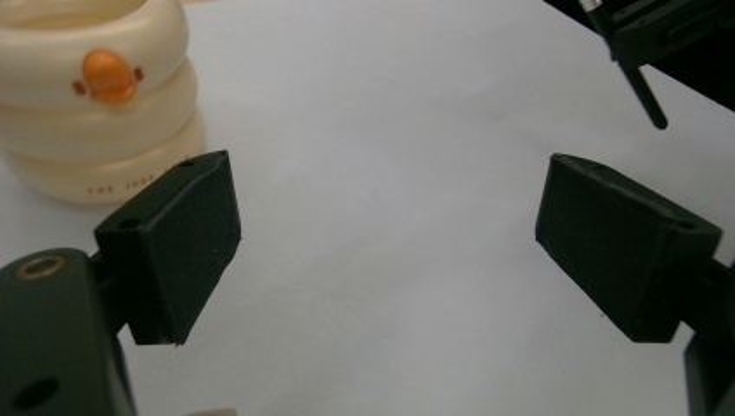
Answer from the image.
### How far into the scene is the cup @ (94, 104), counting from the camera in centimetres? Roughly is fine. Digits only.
16

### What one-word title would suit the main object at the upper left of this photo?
Cup

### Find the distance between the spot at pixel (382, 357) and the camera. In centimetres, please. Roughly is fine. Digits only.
19

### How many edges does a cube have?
Twelve edges

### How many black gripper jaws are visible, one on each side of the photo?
Two jaws

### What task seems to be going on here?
Possibly picking something up; the open gripper is empty

